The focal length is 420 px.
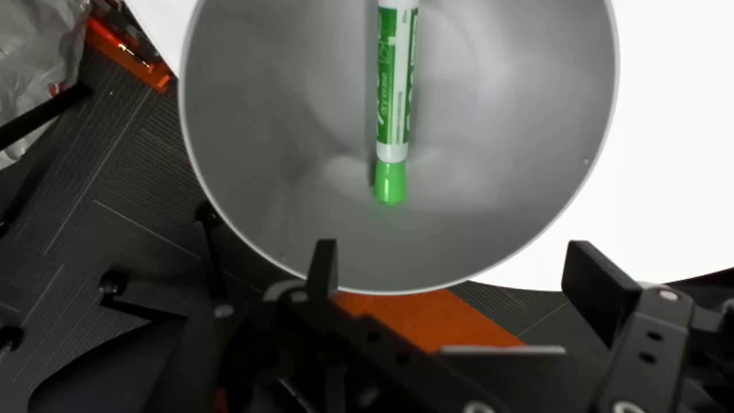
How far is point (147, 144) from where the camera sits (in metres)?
1.04

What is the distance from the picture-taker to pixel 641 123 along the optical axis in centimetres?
25.5

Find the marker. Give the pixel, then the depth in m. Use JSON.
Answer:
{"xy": [396, 97], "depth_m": 0.204}

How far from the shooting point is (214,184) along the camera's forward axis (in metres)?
0.18

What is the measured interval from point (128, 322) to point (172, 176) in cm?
57.5

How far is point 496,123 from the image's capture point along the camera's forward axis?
222mm

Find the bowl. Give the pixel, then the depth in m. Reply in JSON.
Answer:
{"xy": [258, 144], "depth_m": 0.205}

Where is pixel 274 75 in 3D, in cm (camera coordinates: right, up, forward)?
(-4.6, 6.4, 20.3)

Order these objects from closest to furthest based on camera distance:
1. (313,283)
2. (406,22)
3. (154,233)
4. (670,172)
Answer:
(313,283)
(406,22)
(670,172)
(154,233)

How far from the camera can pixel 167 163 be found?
3.511 feet

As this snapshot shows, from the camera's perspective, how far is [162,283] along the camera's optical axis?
126.6cm

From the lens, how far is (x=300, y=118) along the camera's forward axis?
8.85 inches

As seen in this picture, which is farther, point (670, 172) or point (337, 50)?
point (670, 172)

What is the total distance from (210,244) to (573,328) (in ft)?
3.87

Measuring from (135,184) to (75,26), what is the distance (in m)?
0.39

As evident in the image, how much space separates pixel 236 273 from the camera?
1.25 metres

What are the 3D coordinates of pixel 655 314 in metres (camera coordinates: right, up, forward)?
(0.070, -0.026, 0.104)

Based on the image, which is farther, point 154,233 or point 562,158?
point 154,233

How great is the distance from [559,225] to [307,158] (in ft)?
0.59
